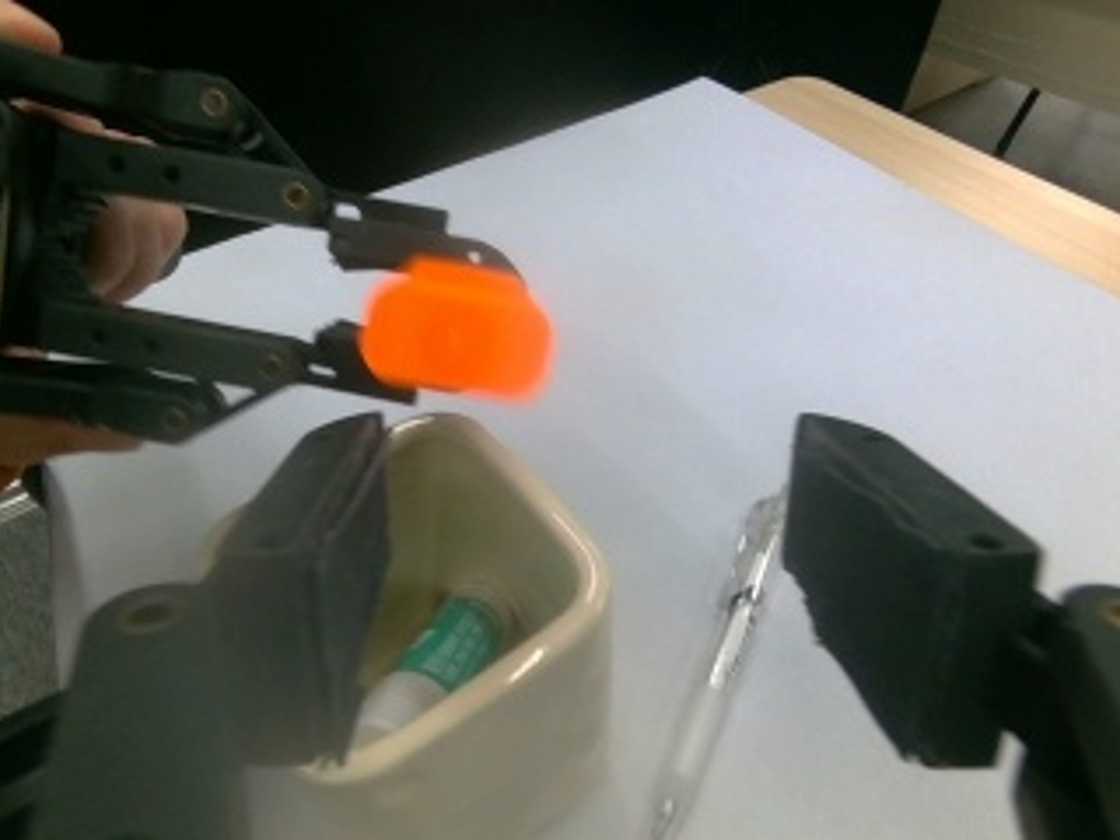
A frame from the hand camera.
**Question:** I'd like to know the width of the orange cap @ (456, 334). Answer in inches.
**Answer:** 1.0

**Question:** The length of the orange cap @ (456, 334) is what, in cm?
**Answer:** 3.6

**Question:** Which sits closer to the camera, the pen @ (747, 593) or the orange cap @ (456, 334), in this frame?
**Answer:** orange cap

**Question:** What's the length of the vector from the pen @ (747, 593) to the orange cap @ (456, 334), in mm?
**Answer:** 175

